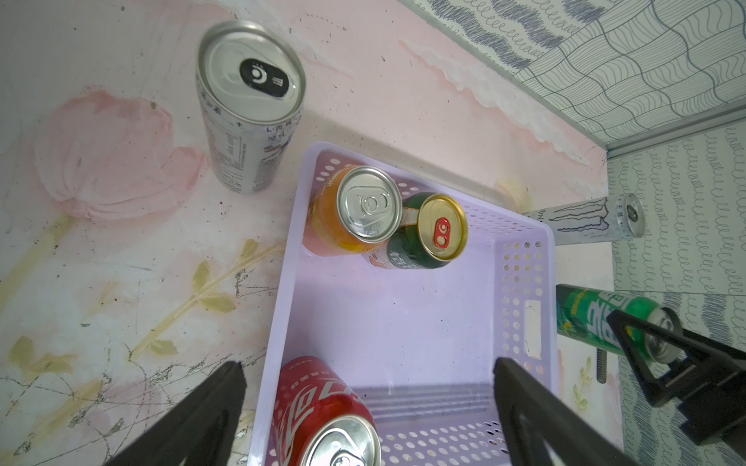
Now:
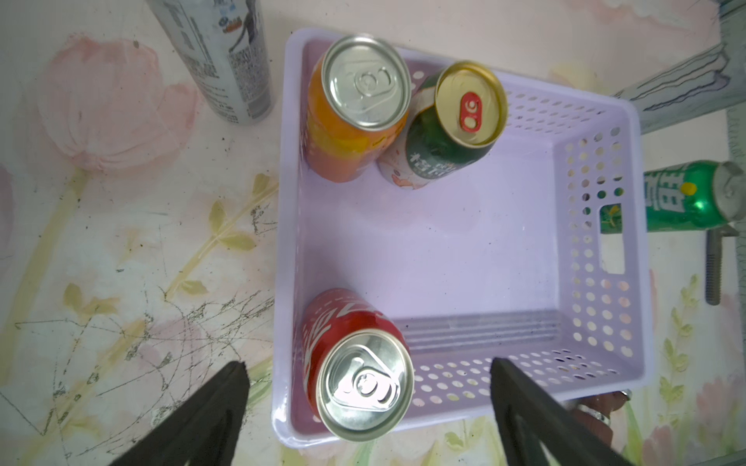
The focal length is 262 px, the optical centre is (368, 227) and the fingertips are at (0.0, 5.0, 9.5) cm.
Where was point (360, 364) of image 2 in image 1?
[337, 448]
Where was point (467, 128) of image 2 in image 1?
[438, 244]
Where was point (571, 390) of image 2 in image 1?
[497, 464]
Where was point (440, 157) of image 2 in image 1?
[415, 261]
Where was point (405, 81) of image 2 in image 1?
[398, 205]
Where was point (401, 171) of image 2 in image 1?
[379, 256]
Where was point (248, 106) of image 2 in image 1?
[255, 185]
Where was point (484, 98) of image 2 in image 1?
[452, 223]
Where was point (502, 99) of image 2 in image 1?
[465, 226]
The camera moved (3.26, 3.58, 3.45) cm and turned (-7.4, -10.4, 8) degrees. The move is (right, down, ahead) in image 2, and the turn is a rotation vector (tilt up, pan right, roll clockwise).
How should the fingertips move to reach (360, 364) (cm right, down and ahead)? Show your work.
Match in image 1: (337, 448)
Lens distortion: small
Without the rotation = (337, 448) rotated by (7.4, 10.4, -8) degrees = (411, 395)
Shift in x = 411 - 360 = 51 px
Pixels from centre = 411 - 368 = 43 px
Depth = (focal length × move right - pixels from centre × move ahead) / shift = (262 × 3.26 - 43 × 3.45) / 51 = (854.12 - 148.35) / 51 = 705.77 / 51 = 13.8 cm
Right of the camera ≈ -0.4 cm
Down from the camera ≈ 6.8 cm
From the fingertips = (right, down, depth) - fingertips = (-0.4, 6.8, 13.8) - (0.0, 5.0, 9.5) = (-0.4, 1.8, 4.3) cm
Between the fingers? no
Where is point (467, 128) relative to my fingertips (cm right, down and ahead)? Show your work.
Match in image 1: (438, 244)
Lens distortion: small, but non-square pixels can throw off triangulation
Depth ≈ 17.0 cm
Right of the camera ≈ 6.5 cm
Down from the camera ≈ -6.0 cm
From the fingertips = (right, down, depth) - fingertips = (6.5, -6.0, 17.0) - (0.0, 5.0, 9.5) = (6.5, -11.0, 7.5) cm
Between the fingers? no
